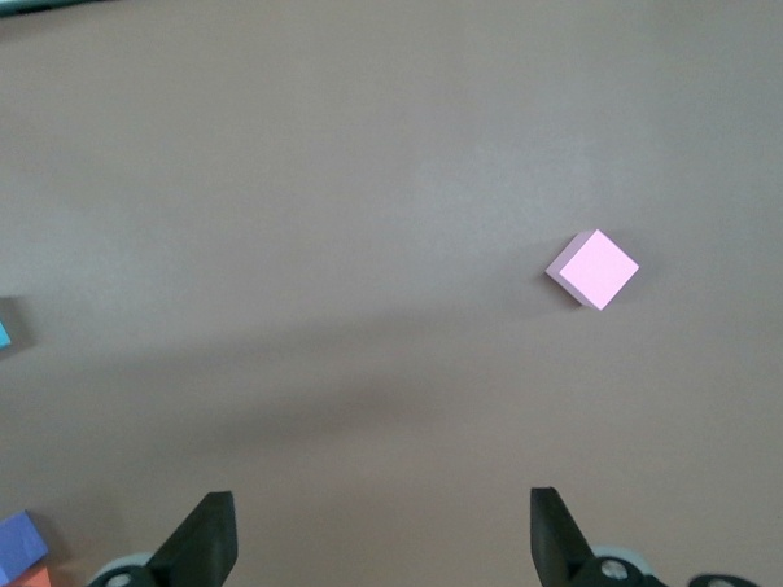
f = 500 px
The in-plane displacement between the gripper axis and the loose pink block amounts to 20 centimeters to the right and 6 centimeters up.
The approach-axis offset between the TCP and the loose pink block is 36 centimeters.
